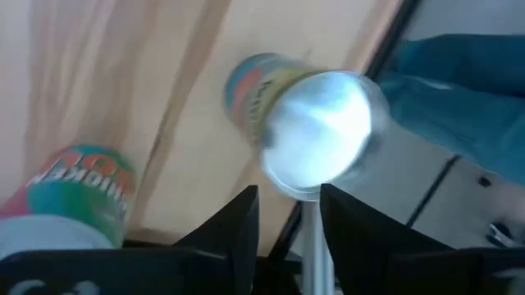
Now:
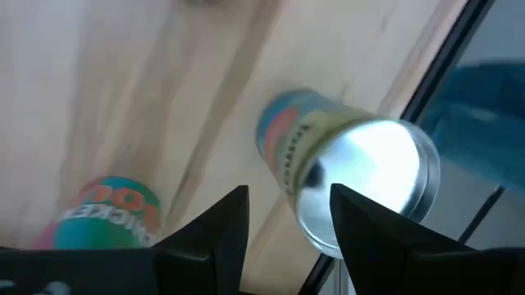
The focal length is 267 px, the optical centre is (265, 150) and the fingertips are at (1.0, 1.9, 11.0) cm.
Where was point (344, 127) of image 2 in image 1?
[299, 79]
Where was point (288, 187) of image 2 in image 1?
[255, 138]
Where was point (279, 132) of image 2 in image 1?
[245, 91]
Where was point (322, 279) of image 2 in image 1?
[296, 230]
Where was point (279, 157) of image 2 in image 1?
[245, 113]
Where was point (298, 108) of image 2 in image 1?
[260, 68]
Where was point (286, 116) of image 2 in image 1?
[251, 76]
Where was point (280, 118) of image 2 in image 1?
[246, 78]
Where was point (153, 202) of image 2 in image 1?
[126, 167]
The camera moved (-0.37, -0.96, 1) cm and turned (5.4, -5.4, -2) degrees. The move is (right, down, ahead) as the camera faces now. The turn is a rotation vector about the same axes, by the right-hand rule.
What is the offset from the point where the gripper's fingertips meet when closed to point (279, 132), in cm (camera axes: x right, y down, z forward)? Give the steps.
In image 1: (245, 91)
Lens distortion: small
With the camera's turn undone = (245, 91) rotated by (-5.4, 5.4, 2) degrees = (272, 117)
Shift in y = 117 − 132 = -15 px
Pixels from centre = 117 − 150 = -33 px
Depth = (focal length × move down − pixels from centre × move ahead) / shift = (267 × (-0.96) − (-33) × 1) / (-15) = (-256.32 − (-33)) / (-15) = -223.32 / (-15) = 14.9 cm
Right of the camera = (x − centre x) × depth / focal length = (279 − 265) × 14.9 / 267 = 0.8 cm
Down from the camera = (y − centre y) × depth / focal length = (132 − 150) × 14.9 / 267 = -1.0 cm
Offset = (right, down, depth) − fingertips = (0.8, -1.0, 14.9) − (1.0, 1.9, 11.0) = (-0.2, -2.9, 3.9) cm
Between the fingers? no
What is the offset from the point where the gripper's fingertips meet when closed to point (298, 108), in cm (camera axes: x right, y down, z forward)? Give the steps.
In image 1: (260, 68)
Lens distortion: small, but there's too little parallax to triangulate reliably
Depth by eye ≈ 15.5 cm
Right of the camera = (x − centre x) × depth / focal length = (298 − 265) × 15.5 / 267 = 1.9 cm
Down from the camera = (y − centre y) × depth / focal length = (108 − 150) × 15.5 / 267 = -2.4 cm
Offset = (right, down, depth) − fingertips = (1.9, -2.4, 15.5) − (1.0, 1.9, 11.0) = (0.9, -4.3, 4.5) cm
Between the fingers? no
